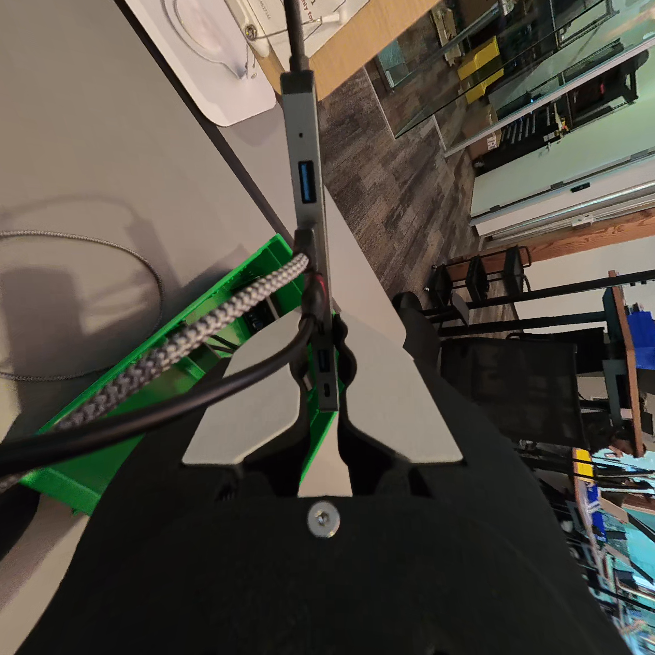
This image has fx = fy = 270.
Input: How much extra depth does the point at x=327, y=99 have over the point at x=577, y=431? Measure in metres. Format: JSON
Output: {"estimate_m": 0.69}
Input: Which is the closer of the two, the point at x=357, y=187 or the point at x=354, y=490? Format: JSON
Output: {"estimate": "point at x=354, y=490"}
Input: Distance from the point at x=354, y=490 to the point at x=577, y=431? Measure in metres. Format: JSON
Output: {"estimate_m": 1.10}
Input: How far does the camera sit from the point at x=372, y=353? Measure in metres. Format: JSON
Output: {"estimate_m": 0.10}
Input: 1 metre — is the point at x=644, y=411 closer than that to the camera? Format: JSON
Output: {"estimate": false}
